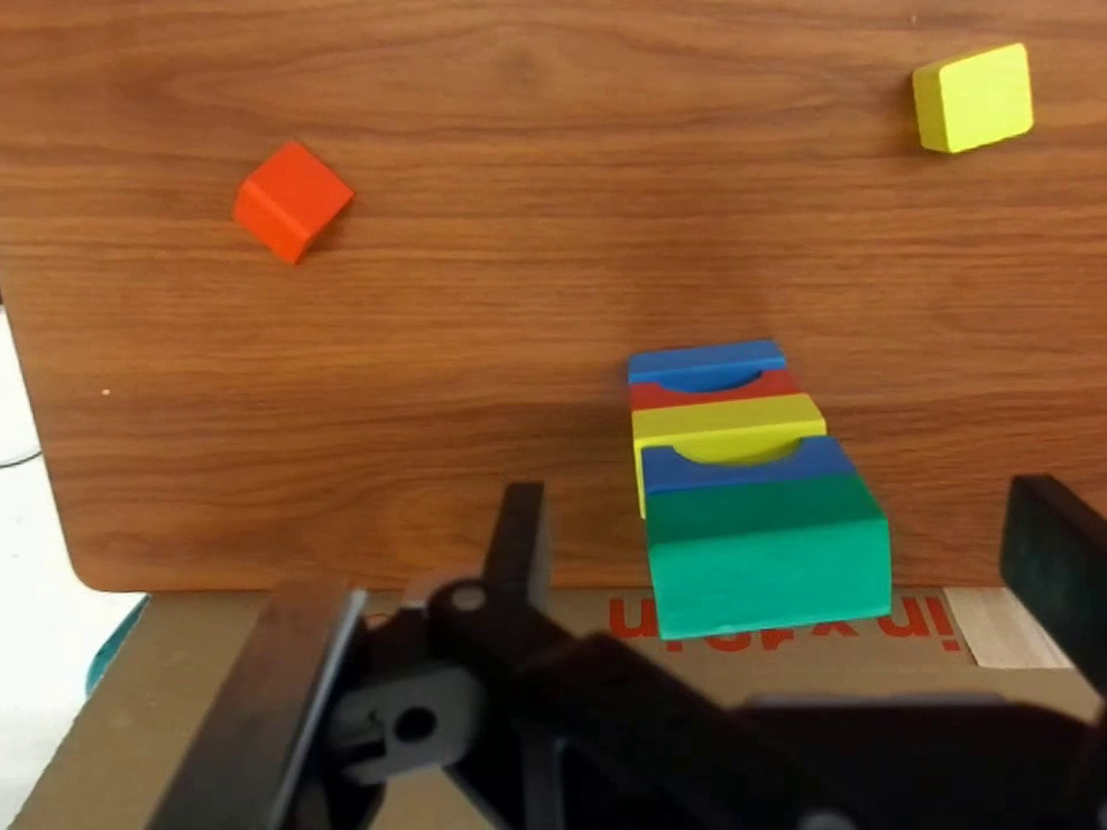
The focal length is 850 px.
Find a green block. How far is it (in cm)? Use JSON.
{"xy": [768, 576], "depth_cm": 21.6}
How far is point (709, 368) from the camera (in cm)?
32.0
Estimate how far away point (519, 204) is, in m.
0.328
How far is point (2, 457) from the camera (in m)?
1.193
